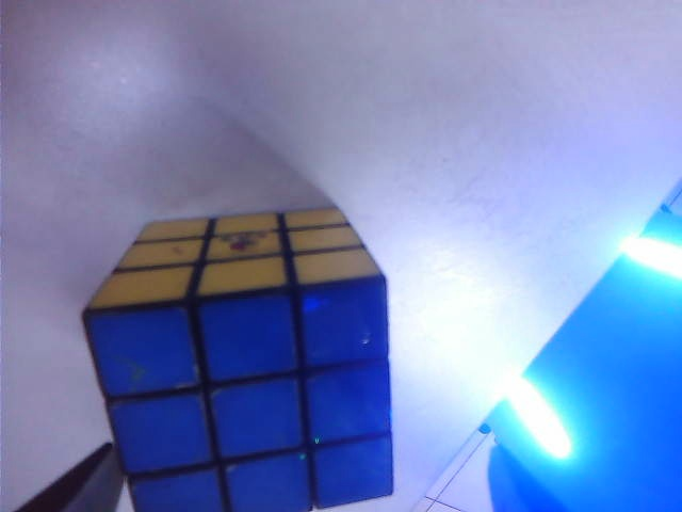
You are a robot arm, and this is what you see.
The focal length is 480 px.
How far is point (151, 33) from where the picture was taken?
1. 0.086 m 2. 0.124 m
2. 0.124 m
how far away is point (189, 445) from the camera in this shot
1. 0.010 m 2. 0.047 m 3. 0.022 m 4. 0.102 m
4. 0.102 m
What's the range from the camera to point (399, 459)?
1. 0.063 m 2. 0.188 m 3. 0.037 m 4. 0.109 m
2. 0.188 m
